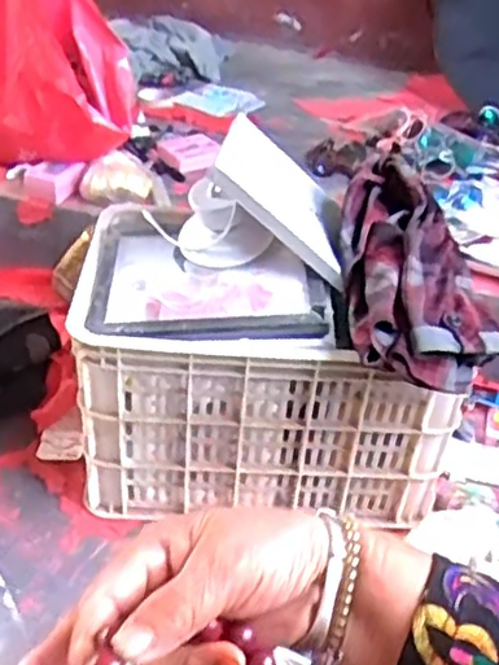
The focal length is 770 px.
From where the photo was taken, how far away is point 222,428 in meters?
0.990

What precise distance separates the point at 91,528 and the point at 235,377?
30.7 cm

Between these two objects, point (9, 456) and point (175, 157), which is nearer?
point (9, 456)

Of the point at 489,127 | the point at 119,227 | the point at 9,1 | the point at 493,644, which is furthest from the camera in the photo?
the point at 489,127

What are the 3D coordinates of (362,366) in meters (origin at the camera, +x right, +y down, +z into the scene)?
(0.130, 0.039, 0.882)

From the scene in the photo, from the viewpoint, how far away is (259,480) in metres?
1.049

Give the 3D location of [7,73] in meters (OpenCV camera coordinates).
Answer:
(-0.432, -0.462, 1.437)

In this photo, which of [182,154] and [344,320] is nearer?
[344,320]

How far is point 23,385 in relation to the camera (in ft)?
4.090

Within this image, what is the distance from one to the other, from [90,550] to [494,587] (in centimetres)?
76.7

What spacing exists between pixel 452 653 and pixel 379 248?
2.305 ft

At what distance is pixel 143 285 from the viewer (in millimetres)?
1010

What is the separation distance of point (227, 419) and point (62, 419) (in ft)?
1.083

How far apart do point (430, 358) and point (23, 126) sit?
96.6cm

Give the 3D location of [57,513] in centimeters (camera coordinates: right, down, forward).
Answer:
(-26.4, 25.1, 106.7)

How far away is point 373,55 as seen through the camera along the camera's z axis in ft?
8.780

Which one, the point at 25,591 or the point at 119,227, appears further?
the point at 119,227

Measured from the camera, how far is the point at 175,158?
5.424ft

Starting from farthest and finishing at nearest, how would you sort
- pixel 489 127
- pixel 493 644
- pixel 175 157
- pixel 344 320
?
1. pixel 489 127
2. pixel 175 157
3. pixel 344 320
4. pixel 493 644

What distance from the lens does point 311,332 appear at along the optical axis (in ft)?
3.010

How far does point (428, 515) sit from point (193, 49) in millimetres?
1644

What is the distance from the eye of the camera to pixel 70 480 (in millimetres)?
1105

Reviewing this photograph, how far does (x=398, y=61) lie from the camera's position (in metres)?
2.737
